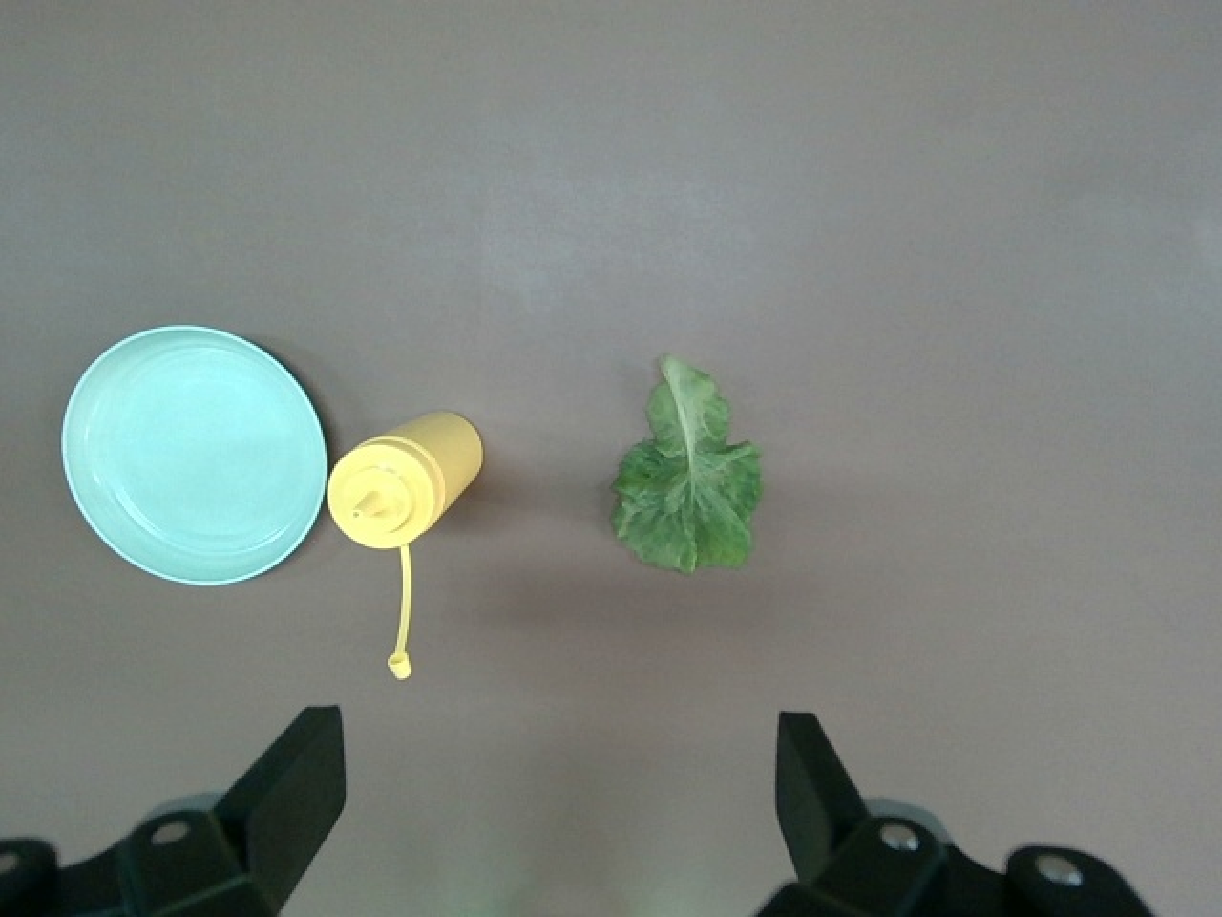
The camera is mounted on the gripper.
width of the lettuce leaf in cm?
10.7 centimetres

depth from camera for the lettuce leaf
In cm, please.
56.6 centimetres

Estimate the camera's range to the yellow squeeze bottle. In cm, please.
41.2 centimetres

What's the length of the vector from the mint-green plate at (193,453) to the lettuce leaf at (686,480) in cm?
38.2 centimetres

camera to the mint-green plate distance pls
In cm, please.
57.0 centimetres

